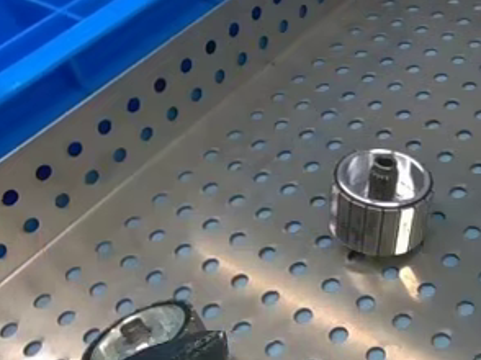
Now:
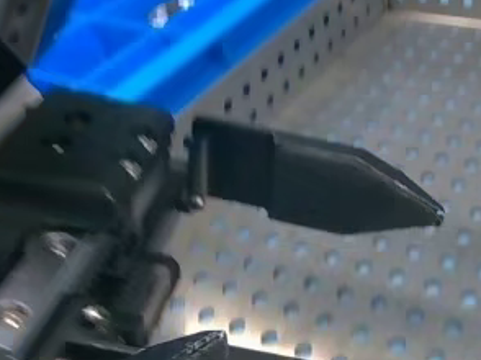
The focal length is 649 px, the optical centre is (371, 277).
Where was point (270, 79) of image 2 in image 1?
[264, 18]
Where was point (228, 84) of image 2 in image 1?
[210, 23]
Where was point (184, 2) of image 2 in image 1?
out of view
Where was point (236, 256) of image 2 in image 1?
[197, 213]
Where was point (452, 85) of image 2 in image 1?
[464, 39]
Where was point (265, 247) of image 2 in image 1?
[229, 207]
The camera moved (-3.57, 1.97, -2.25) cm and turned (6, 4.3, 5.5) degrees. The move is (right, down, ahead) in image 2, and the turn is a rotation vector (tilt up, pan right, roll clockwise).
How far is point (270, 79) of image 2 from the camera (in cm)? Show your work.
In image 1: (264, 18)
Lens distortion: small
With the camera's turn undone = (264, 18) rotated by (-6, -4.3, -5.5) degrees = (197, 104)
Disparity in x = 197 − 270 = -73 px
Pixels from centre = 197 − 371 = -174 px
Depth = (focal length × move right − pixels from centre × move ahead) / disparity = (649 × (-3.57) − (-174) × (-2.25)) / (-73) = (-2316.93 − 391.5) / (-73) = -2708.43 / (-73) = 37.1 cm
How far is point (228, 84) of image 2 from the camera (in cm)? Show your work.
In image 1: (210, 23)
Lens distortion: small
With the camera's turn undone = (210, 23) rotated by (-6, -4.3, -5.5) degrees = (143, 112)
Disparity in x = 143 − 228 = -85 px
Pixels from centre = 143 − 371 = -228 px
Depth = (focal length × move right − pixels from centre × move ahead) / disparity = (649 × (-3.57) − (-228) × (-2.25)) / (-85) = (-2316.93 − 513) / (-85) = -2829.93 / (-85) = 33.3 cm
